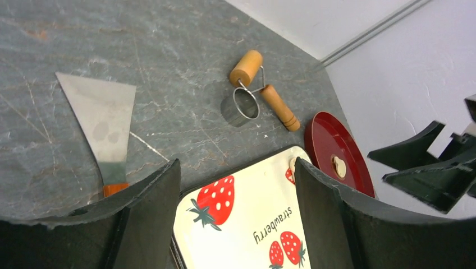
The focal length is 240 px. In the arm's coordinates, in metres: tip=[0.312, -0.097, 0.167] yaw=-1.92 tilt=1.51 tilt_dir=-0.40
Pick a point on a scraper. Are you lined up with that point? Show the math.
Scraper: at (100, 98)
Going straight down, the gripper lands at: (139, 220)
Offset right in the image ≈ -0.077 m
Offset up in the image ≈ 0.117 m
Image right, in the arm's axes = (cos(yaw), sin(yaw)) = (cos(-1.92), sin(-1.92)) = (-0.342, -0.940)
Image up, in the arm's axes = (-sin(yaw), cos(yaw)) = (0.940, -0.342)
Move = offset right · image right + offset up · image up = -0.077 · (-0.342, -0.940) + 0.117 · (0.940, -0.342) = (0.136, 0.032) m
Target = tip + move = (0.312, -0.097) + (0.136, 0.032) = (0.448, -0.065) m
Length of the move = √(0.136² + 0.032²) = 0.140 m
Lined up (within 0.02 m)? 0.140 ≥ 0.02, so no
